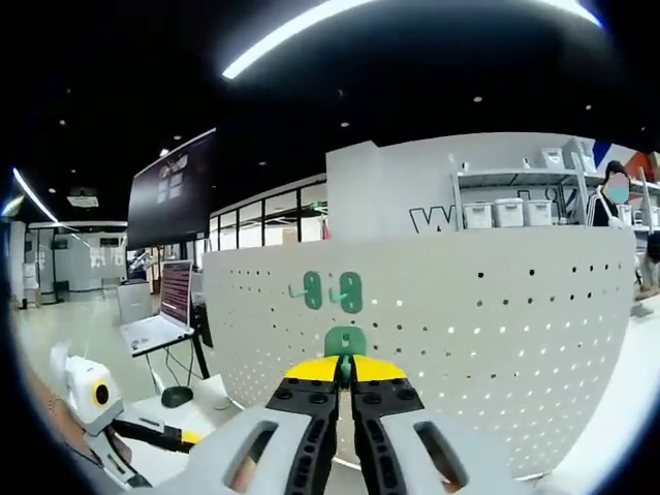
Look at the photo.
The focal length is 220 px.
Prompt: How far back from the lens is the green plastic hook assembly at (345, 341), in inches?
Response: 4.6

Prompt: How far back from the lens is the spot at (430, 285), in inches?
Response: 7.2

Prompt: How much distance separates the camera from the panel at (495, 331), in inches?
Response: 5.7

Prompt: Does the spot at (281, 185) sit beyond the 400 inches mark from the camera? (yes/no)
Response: no

